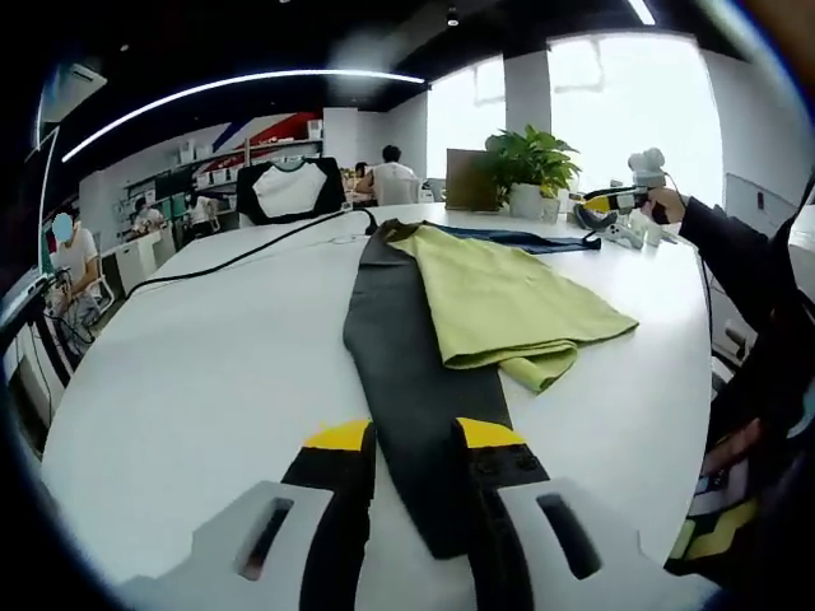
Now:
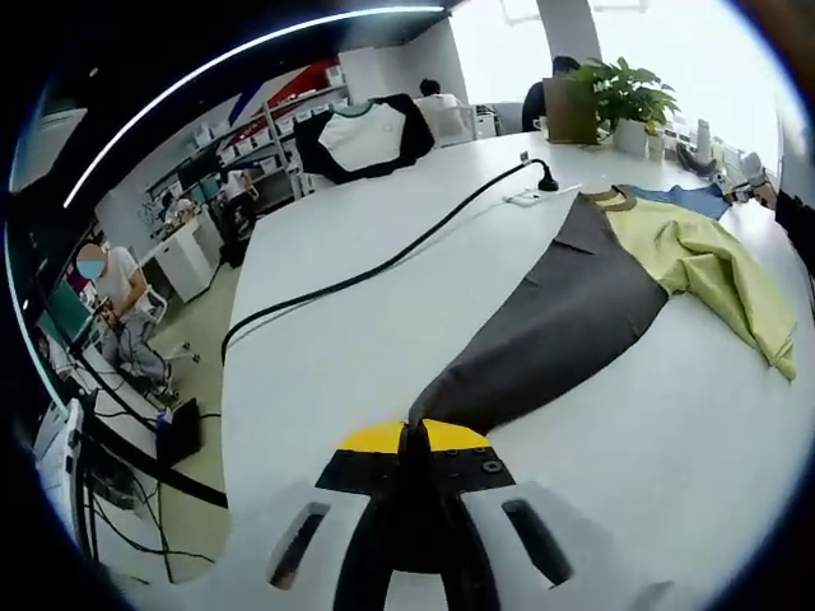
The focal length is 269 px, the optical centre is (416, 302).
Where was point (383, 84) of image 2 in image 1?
[356, 146]
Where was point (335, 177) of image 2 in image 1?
[256, 219]
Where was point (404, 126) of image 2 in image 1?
[323, 185]
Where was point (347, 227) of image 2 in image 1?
[229, 250]
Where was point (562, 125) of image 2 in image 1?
[459, 191]
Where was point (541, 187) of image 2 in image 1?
[367, 233]
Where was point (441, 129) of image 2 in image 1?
[386, 197]
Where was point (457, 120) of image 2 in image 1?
[406, 192]
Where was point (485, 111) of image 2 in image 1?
[430, 186]
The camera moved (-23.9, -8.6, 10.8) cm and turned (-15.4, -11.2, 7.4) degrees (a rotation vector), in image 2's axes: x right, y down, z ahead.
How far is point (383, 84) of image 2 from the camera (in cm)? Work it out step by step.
In image 1: (356, 146)
Lens distortion: too large to triangulate
Estimated depth ~ 357.2 cm
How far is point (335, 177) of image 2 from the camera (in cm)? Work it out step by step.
In image 1: (256, 219)
Lens distortion: too large to triangulate
Estimated depth ~ 75.7 cm
